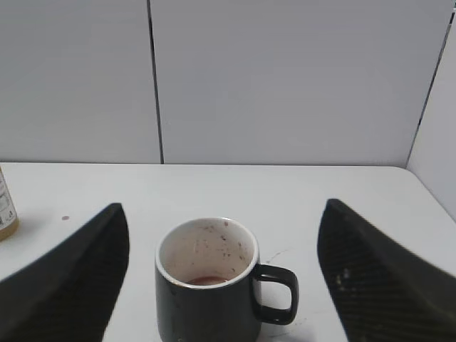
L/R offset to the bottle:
Left: 24.7cm.
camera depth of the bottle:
40.8cm.
